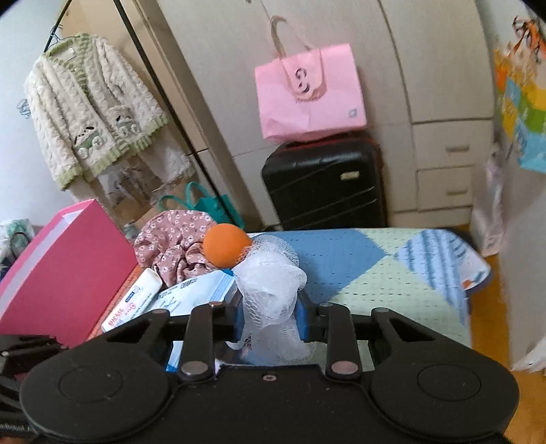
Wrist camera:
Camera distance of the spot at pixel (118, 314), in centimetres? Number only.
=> 19.8
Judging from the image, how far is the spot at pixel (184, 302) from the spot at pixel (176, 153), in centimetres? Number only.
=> 115.1
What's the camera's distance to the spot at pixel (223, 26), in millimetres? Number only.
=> 627
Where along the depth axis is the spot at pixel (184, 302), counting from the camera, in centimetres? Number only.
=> 16.1
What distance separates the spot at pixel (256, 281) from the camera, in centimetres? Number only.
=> 13.6
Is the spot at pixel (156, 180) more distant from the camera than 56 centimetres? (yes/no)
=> Yes.
